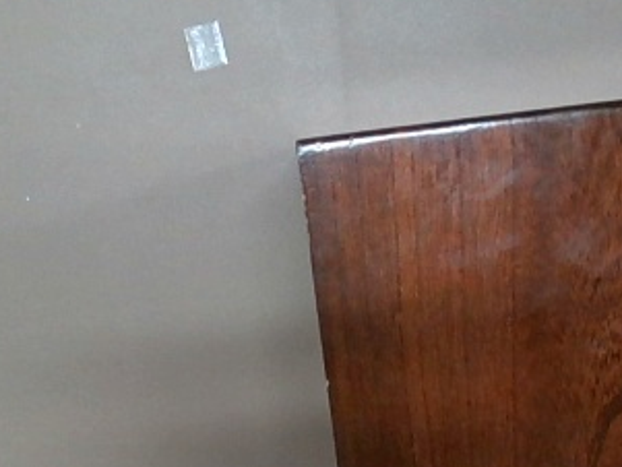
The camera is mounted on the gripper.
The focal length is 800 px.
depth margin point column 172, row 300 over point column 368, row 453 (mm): 207
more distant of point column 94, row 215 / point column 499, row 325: point column 94, row 215
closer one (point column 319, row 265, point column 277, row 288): point column 319, row 265
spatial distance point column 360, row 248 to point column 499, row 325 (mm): 74
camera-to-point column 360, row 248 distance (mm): 367
